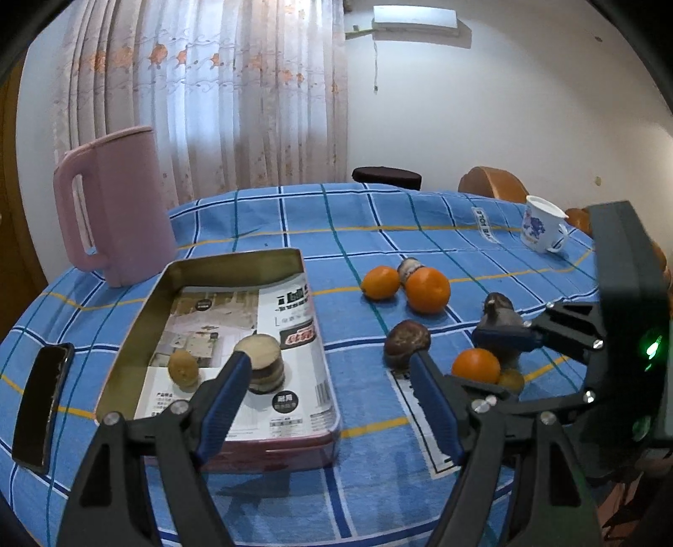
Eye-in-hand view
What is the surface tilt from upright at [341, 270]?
90 deg
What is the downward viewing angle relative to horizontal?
32 deg
